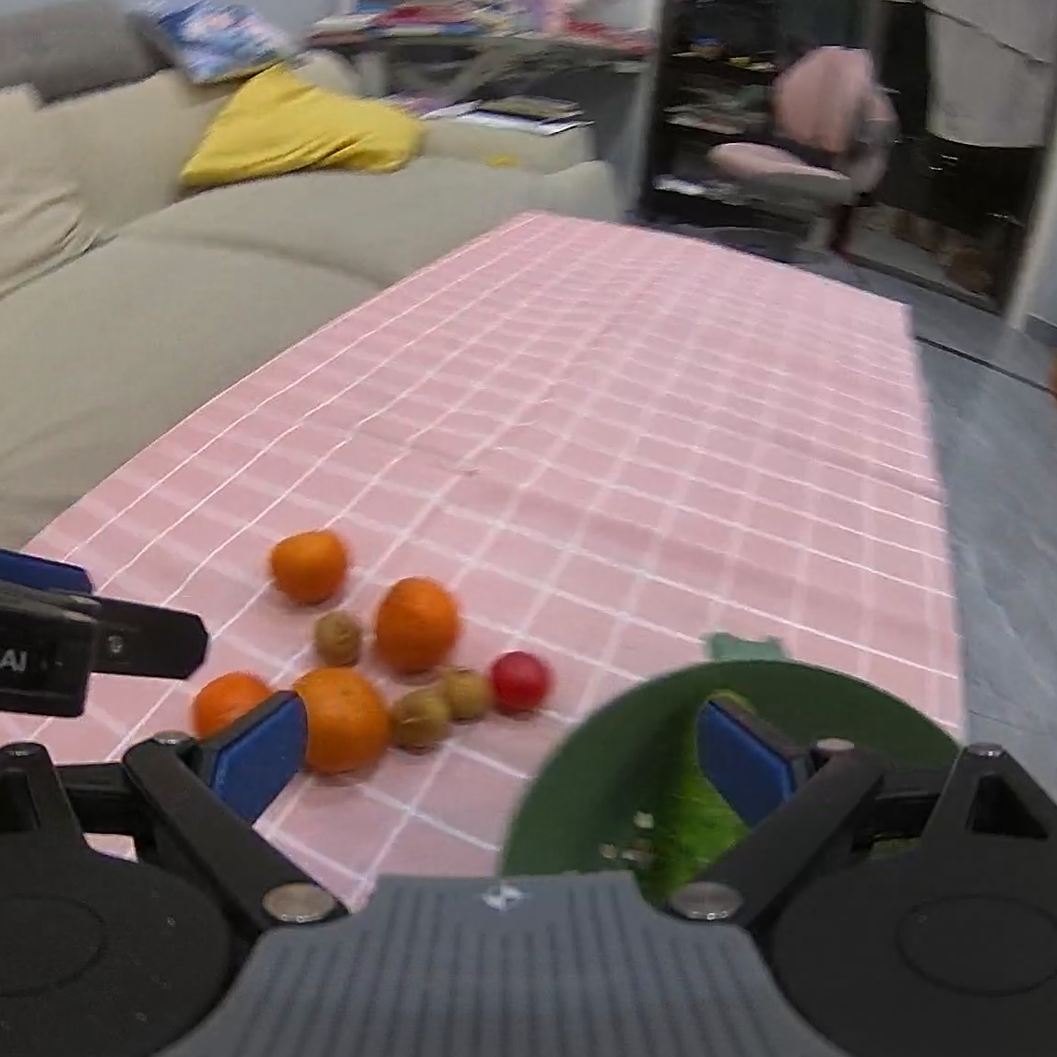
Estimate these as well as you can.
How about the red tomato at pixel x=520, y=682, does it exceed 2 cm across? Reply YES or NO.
YES
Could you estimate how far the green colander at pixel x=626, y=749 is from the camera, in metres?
0.247 m
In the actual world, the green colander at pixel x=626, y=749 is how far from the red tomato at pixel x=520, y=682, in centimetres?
7.7 cm
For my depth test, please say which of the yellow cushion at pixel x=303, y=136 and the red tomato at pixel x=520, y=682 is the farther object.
the yellow cushion
